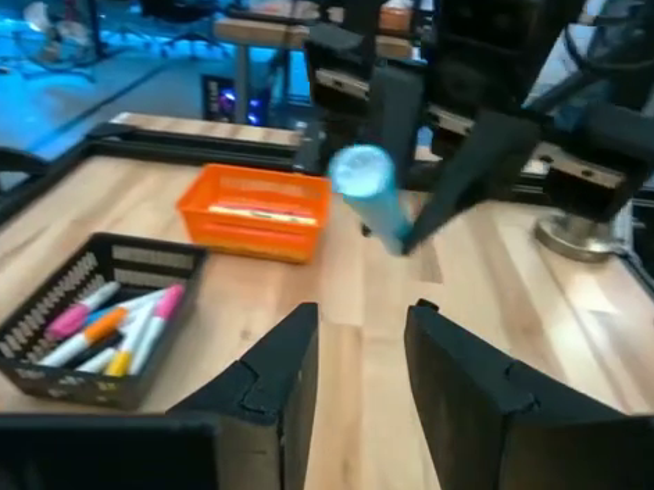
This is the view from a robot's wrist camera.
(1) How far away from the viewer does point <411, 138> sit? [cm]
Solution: 22.9 centimetres.
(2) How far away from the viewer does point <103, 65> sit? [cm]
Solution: 406.3 centimetres.
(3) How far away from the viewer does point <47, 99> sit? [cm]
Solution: 322.6 centimetres.
